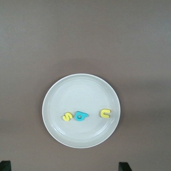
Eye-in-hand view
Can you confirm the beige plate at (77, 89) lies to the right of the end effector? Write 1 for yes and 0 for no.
1

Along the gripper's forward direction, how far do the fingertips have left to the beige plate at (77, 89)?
0.315 m.

